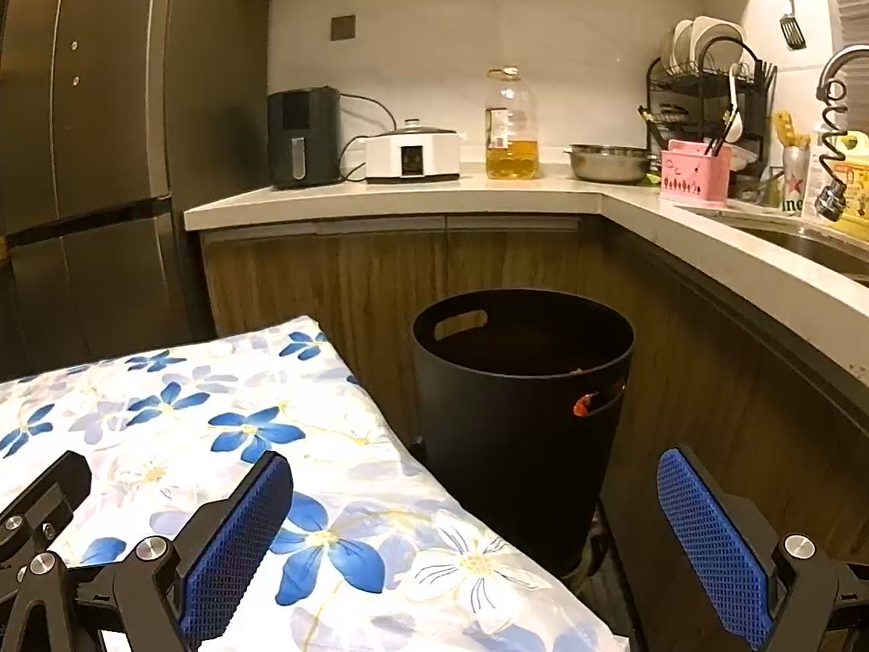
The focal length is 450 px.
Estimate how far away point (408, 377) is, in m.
1.103
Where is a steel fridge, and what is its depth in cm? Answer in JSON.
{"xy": [132, 66], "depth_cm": 64.7}
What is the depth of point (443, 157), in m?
1.165
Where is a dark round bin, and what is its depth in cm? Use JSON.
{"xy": [536, 431], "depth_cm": 36.9}
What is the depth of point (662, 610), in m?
0.606
